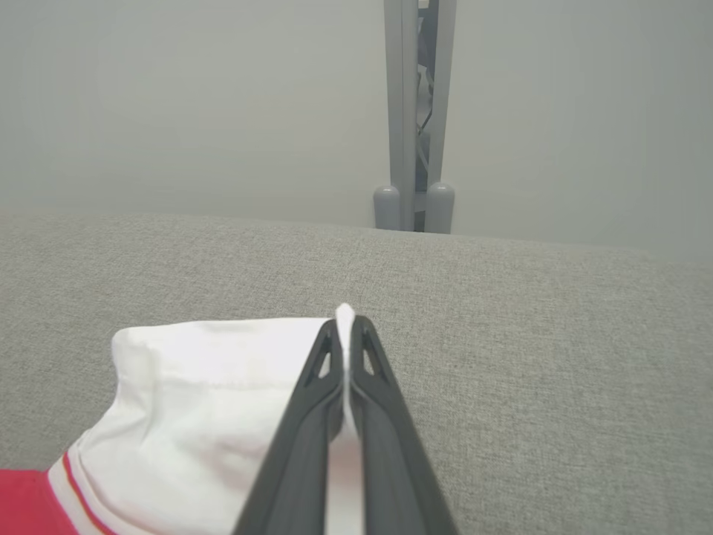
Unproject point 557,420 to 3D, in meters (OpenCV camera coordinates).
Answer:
(0.091, 0.069, 0.168)

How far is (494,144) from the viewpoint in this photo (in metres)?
0.471

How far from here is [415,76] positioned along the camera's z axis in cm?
43.6

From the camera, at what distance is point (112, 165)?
1.998 ft

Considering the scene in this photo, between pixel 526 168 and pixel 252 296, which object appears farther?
pixel 526 168

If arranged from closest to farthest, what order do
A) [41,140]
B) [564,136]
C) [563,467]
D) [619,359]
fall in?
[563,467], [619,359], [564,136], [41,140]

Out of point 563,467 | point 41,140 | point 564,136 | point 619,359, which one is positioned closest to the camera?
point 563,467

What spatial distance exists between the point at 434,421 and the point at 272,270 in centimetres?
14.6

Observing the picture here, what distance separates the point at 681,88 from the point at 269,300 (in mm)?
466

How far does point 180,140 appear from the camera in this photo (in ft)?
1.797

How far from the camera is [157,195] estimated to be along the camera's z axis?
0.634 meters

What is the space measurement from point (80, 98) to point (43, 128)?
0.126 meters

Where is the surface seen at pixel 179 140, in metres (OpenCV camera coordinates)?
(-0.272, -0.195, 0.548)

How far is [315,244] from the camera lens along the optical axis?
0.283 meters

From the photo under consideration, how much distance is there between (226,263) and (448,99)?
1.122 ft

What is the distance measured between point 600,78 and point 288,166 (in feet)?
1.290

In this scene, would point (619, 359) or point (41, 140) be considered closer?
point (619, 359)

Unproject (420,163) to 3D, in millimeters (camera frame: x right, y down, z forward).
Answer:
(89, -145, 513)

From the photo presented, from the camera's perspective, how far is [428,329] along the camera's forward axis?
0.692ft

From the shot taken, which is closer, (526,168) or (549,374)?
(549,374)

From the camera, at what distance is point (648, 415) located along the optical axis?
0.168m

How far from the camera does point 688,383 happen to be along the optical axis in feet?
0.591

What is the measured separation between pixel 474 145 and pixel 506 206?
10.5 cm
